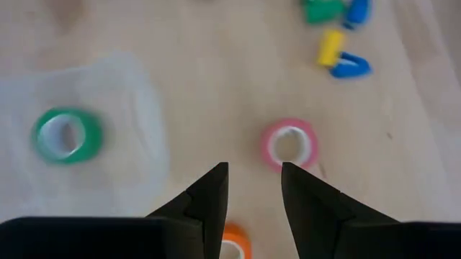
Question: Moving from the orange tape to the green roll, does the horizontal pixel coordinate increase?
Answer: no

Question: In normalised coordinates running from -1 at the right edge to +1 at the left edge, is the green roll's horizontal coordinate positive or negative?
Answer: positive

